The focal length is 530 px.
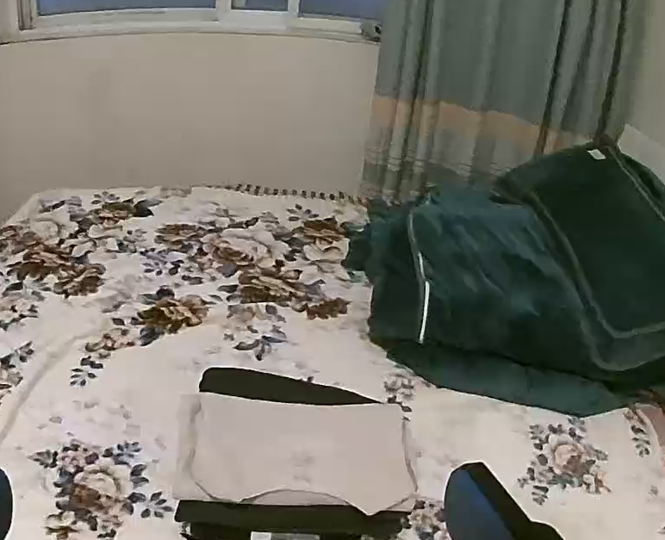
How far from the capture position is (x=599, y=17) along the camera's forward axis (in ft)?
4.552

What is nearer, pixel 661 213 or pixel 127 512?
pixel 127 512

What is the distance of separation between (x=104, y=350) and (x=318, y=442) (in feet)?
1.616

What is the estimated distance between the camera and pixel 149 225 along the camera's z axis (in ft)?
4.336

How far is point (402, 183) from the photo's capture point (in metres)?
1.710

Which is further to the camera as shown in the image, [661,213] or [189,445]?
[661,213]

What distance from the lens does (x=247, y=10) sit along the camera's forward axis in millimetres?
1608

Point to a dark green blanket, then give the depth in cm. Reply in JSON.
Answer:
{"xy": [550, 279], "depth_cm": 100.9}

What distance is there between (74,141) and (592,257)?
1.653 metres

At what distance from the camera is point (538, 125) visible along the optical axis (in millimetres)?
1585

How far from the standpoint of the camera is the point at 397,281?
3.498ft

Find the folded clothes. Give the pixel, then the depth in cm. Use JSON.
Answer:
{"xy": [295, 460], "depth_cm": 62.5}

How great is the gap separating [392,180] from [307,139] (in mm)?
311

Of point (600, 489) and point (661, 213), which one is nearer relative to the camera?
point (600, 489)

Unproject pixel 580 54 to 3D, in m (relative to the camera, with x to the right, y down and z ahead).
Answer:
(0.816, -0.679, 1.452)

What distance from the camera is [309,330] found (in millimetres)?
1063

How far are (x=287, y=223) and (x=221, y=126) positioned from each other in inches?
20.14

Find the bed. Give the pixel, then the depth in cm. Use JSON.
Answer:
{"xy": [84, 348], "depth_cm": 91.1}

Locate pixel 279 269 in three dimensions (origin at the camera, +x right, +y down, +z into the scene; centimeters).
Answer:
(-12.3, -0.2, 122.3)

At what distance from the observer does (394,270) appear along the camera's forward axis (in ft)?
3.571
